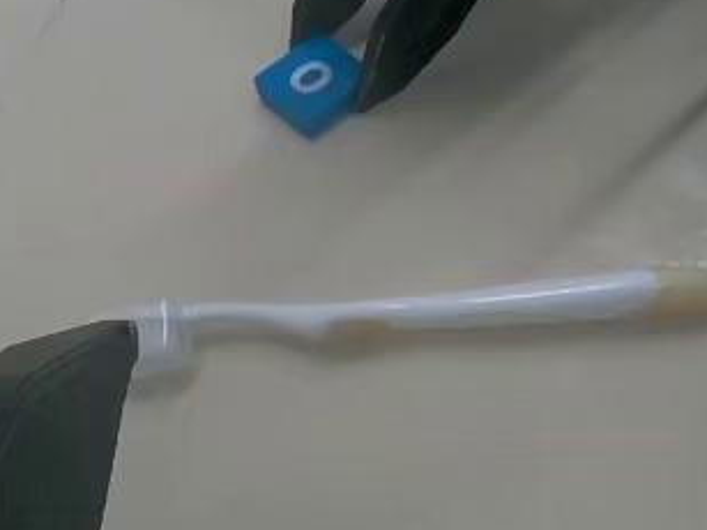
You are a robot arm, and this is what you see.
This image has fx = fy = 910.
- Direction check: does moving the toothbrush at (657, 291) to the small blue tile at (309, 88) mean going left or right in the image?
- left
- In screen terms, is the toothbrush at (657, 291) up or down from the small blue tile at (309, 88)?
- down
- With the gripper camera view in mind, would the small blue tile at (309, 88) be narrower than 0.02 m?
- no
